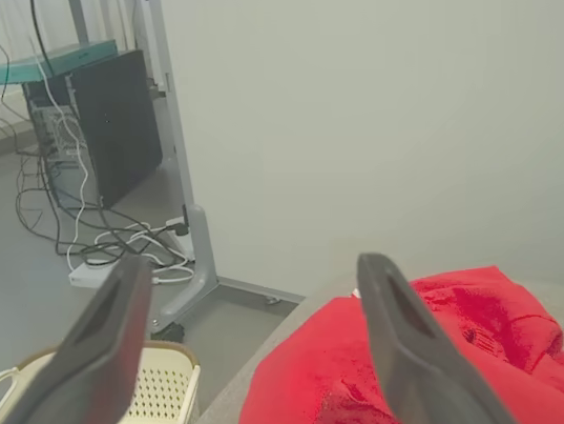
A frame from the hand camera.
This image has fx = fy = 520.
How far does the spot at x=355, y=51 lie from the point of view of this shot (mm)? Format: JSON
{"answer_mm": 712}
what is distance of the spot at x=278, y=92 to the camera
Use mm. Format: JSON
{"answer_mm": 789}
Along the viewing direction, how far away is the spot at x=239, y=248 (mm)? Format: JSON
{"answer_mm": 964}
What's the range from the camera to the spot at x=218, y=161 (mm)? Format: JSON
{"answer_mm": 898}
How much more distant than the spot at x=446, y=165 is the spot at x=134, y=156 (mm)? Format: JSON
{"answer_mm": 873}
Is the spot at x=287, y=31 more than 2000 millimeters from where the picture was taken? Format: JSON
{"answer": false}
